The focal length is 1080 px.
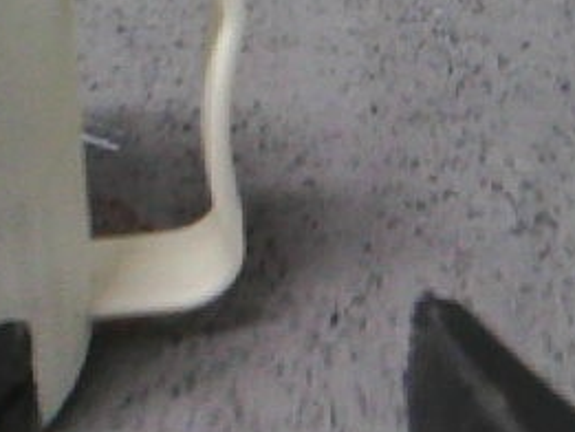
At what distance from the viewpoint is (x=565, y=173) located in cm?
24.4

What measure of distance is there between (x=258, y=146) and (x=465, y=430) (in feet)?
0.52

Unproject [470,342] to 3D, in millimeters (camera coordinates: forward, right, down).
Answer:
(105, 17, 12)

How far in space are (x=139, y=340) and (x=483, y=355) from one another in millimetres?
114

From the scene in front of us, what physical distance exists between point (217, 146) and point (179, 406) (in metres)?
0.05

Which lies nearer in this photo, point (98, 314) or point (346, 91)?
point (98, 314)

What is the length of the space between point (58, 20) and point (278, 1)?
0.15m

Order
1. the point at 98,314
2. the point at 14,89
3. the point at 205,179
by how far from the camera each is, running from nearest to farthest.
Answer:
the point at 14,89 < the point at 98,314 < the point at 205,179

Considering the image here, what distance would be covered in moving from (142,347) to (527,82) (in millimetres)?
121

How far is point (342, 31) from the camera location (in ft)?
0.93

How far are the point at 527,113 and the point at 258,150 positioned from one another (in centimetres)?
6.5

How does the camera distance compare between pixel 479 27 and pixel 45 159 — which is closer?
pixel 45 159

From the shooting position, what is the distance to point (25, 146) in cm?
14.8

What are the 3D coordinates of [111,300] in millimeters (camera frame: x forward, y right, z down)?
(196, -32, 15)

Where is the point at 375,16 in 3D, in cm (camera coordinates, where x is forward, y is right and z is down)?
(28.8, 2.4, -5.3)

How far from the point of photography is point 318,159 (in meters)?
0.24

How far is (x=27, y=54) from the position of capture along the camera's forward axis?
140 millimetres

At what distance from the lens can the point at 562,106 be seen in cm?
26.1

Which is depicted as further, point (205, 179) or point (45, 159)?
point (205, 179)

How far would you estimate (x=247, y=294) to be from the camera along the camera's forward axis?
216 mm

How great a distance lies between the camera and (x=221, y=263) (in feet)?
0.65

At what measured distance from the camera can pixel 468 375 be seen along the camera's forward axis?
0.322ft

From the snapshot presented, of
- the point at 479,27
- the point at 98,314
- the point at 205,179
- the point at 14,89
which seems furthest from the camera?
the point at 479,27
